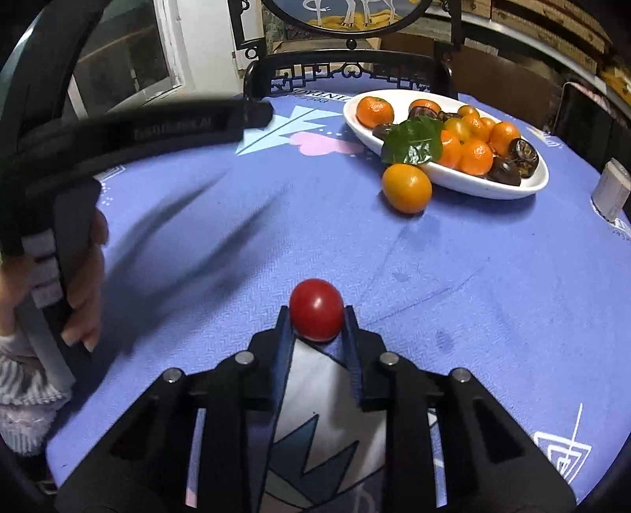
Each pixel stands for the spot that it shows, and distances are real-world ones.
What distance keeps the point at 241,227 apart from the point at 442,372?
0.167 metres

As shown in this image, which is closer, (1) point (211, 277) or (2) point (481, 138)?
(1) point (211, 277)

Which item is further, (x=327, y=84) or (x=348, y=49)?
(x=327, y=84)

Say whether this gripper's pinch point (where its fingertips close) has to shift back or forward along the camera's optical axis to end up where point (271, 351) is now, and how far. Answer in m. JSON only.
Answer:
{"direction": "back", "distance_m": 0.041}

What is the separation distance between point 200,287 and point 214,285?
0.037ft

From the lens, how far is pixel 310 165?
0.226m

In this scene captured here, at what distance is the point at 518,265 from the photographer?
0.137 m

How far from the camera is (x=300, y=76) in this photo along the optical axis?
36.0cm

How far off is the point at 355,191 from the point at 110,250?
243 mm

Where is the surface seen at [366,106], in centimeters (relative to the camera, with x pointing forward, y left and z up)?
(23.4, -5.8, 16.2)

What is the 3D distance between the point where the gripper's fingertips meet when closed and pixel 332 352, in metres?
0.021

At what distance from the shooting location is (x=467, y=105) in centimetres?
25.2

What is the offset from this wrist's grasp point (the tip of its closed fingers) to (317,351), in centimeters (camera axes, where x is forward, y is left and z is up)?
(-1.0, 0.0, -1.6)

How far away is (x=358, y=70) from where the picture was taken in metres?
0.343

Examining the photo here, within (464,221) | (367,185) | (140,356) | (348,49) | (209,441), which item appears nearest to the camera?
(209,441)

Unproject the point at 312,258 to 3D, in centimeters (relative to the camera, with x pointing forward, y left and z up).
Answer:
(15.6, 0.2, -0.5)

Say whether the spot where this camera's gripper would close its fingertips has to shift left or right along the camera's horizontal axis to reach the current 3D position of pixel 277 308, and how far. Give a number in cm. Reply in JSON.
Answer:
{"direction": "left", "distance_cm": 2.3}

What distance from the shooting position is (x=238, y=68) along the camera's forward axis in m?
1.040

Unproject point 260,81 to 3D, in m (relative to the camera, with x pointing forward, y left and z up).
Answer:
(0.365, 0.102, 0.316)

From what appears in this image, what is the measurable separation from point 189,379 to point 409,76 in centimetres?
50.0

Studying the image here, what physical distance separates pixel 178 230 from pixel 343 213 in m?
0.139

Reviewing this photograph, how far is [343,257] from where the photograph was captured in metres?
0.155

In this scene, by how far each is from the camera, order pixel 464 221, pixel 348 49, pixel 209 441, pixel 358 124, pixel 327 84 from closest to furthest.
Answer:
pixel 209 441 → pixel 464 221 → pixel 358 124 → pixel 348 49 → pixel 327 84

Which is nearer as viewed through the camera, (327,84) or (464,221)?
(464,221)

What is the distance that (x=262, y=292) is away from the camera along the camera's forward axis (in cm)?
14.3

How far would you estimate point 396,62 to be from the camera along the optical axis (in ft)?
1.035

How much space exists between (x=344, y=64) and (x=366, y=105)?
0.632ft
